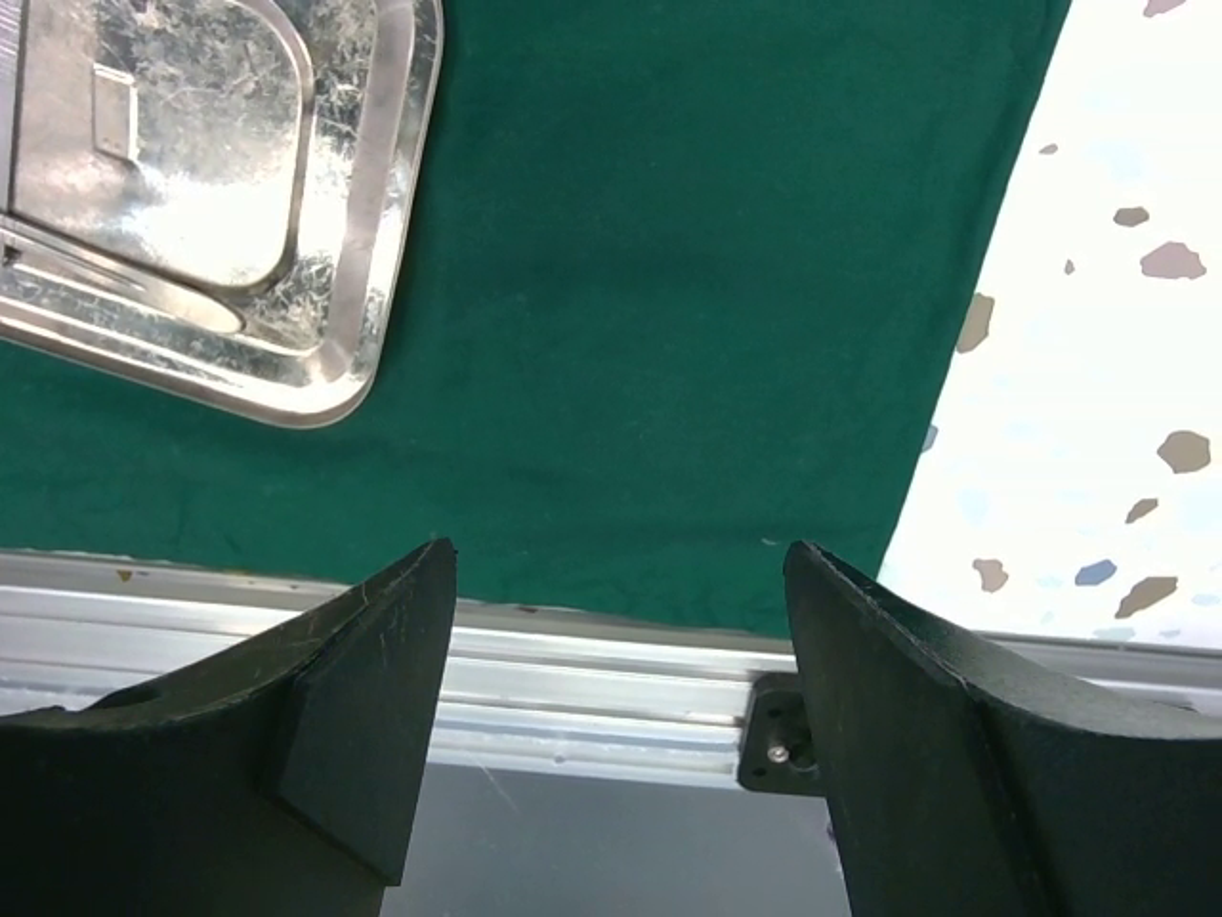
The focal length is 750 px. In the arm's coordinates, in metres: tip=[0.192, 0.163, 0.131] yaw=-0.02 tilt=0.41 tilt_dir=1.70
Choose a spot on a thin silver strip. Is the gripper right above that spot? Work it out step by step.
Thin silver strip: pixel (554, 692)
Going straight down, the gripper lands at: (645, 361)
Offset right in the image ≈ -0.040 m
Offset up in the image ≈ -0.162 m
Image right, in the arm's axes = (cos(yaw), sin(yaw)) = (cos(-0.02), sin(-0.02)) = (1.000, -0.020)
Image up, in the arm's axes = (-sin(yaw), cos(yaw)) = (0.020, 1.000)
Move = offset right × image right + offset up × image up = -0.040 × (1.000, -0.020) + (-0.162) × (0.020, 1.000) = (-0.043, -0.161) m
Target = tip + move = (0.192, 0.163) + (-0.043, -0.161) = (0.149, 0.002) m
Length of the move = √((-0.043)² + (-0.161)²) = 0.167 m
Lined up (within 0.02 m)? 0.167 ≥ 0.02, so no
